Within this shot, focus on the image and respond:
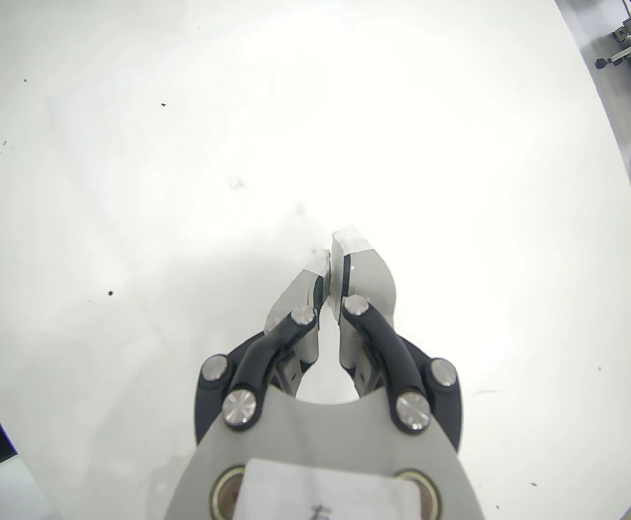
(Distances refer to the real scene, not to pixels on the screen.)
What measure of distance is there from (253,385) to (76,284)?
0.13 meters

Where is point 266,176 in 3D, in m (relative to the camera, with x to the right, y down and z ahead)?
(-0.032, -0.043, 0.140)

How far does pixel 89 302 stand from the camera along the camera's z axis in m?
0.12

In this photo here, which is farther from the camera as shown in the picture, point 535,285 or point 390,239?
point 535,285

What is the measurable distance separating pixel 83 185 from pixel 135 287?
6.3 cm

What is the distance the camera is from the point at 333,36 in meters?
0.16

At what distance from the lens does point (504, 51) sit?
0.636 feet

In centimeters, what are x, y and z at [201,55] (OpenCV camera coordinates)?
(-7.3, -11.6, 13.5)

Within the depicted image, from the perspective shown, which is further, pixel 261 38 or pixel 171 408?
pixel 261 38

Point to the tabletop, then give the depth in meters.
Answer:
(289,164), 0.144 meters

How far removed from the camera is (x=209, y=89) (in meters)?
0.14

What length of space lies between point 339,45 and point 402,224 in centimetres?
13.0

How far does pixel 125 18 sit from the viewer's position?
12.6cm

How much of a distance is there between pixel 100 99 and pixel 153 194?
0.07 m

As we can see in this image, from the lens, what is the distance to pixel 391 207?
0.518ft

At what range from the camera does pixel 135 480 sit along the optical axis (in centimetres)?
11.8

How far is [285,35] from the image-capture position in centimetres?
14.8

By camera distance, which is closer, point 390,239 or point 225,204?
point 225,204
